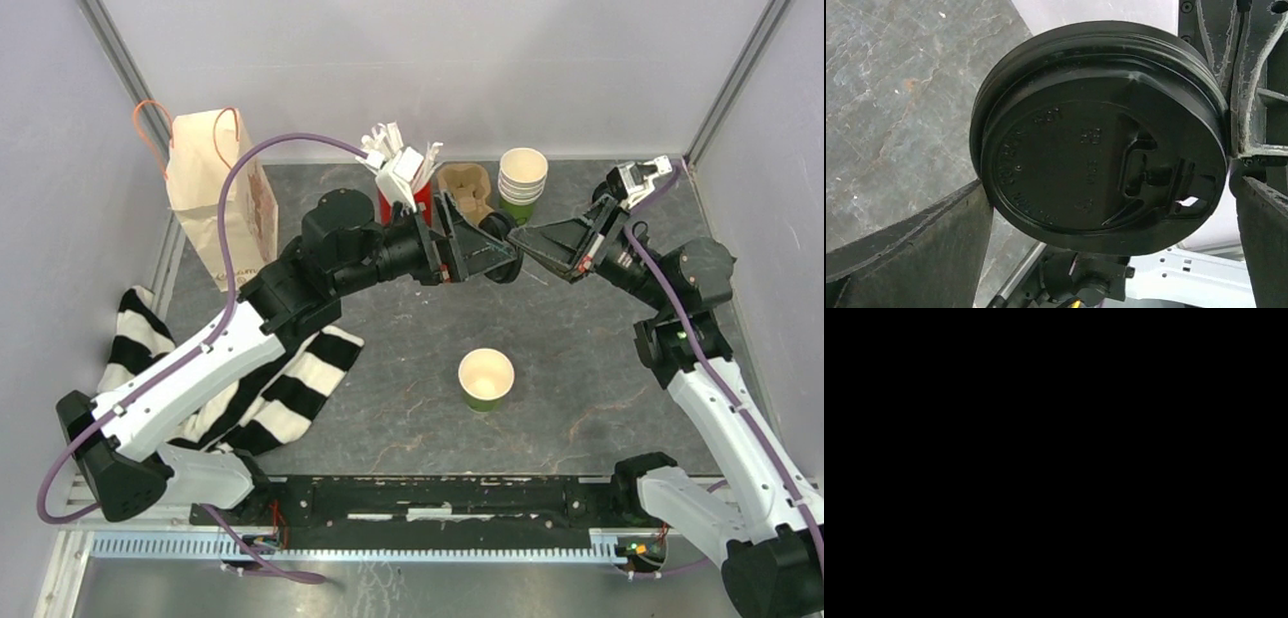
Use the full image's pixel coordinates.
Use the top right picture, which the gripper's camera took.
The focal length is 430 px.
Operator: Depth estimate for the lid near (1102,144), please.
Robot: I'd estimate 12.5 cm.
